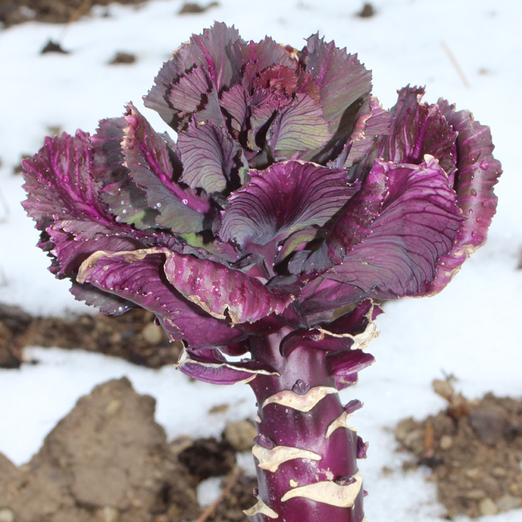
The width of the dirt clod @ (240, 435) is 1.8 cm.
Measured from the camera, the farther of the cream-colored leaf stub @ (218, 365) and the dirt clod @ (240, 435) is the dirt clod.
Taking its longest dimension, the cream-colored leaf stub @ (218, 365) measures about 3.8 cm.
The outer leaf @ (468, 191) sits 37.4 cm from the camera.
